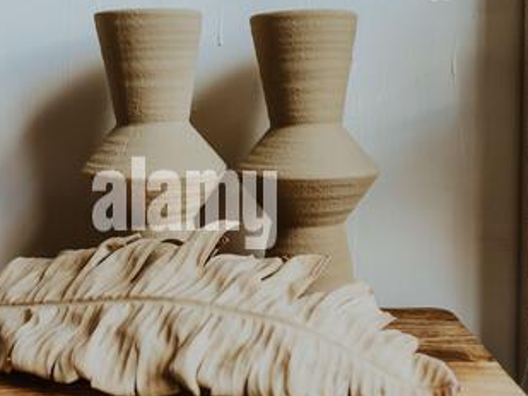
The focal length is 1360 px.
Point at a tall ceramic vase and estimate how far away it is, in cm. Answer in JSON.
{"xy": [310, 133], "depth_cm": 125.9}
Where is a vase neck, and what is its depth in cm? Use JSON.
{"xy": [305, 65], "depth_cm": 124.4}
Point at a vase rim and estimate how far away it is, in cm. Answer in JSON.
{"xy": [149, 12], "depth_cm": 123.0}
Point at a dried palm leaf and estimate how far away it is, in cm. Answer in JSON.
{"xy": [195, 330], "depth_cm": 108.4}
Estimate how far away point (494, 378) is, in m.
1.102
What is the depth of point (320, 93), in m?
1.258
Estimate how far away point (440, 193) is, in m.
1.431
